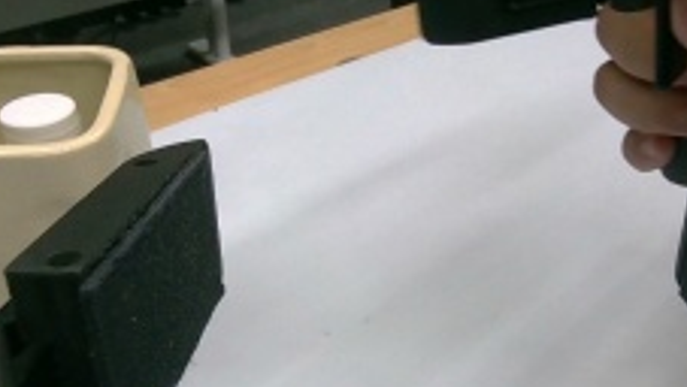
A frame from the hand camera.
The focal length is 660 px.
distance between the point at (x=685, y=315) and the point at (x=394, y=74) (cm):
29.5
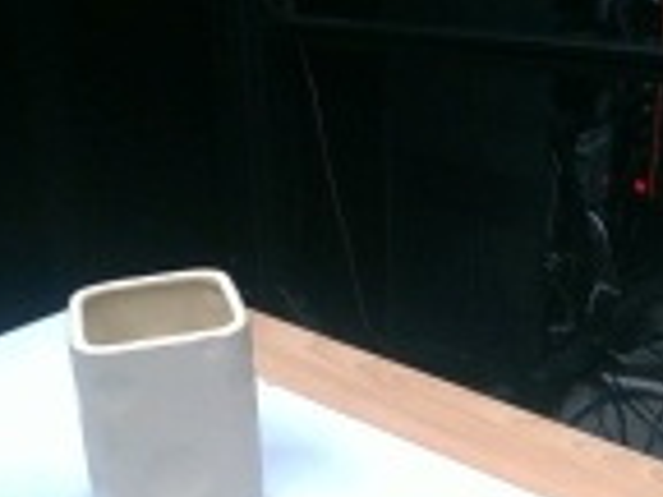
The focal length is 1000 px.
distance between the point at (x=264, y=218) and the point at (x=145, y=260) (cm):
21.4
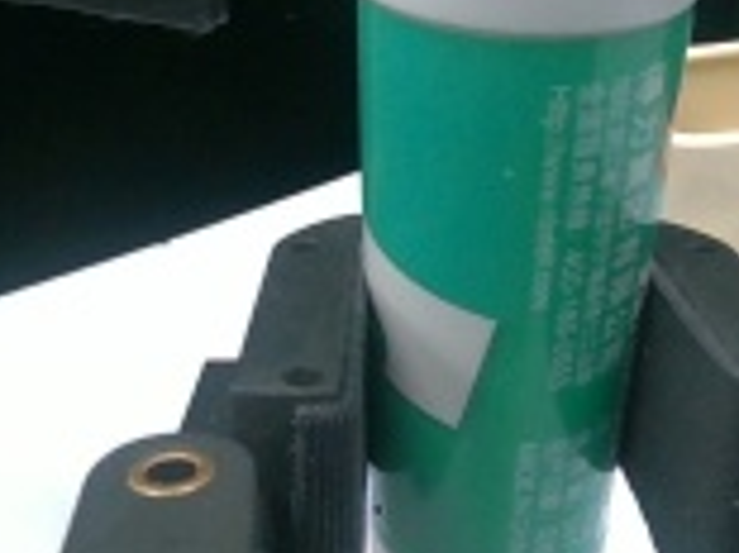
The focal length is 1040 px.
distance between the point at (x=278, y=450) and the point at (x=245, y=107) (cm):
120.7
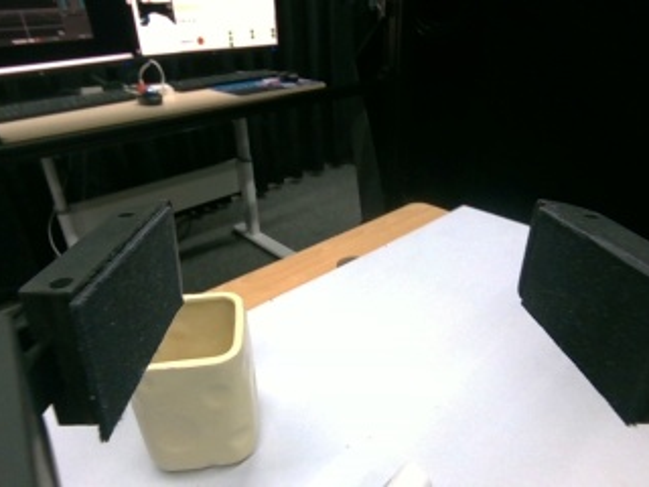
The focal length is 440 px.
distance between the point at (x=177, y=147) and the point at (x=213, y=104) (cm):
90.2
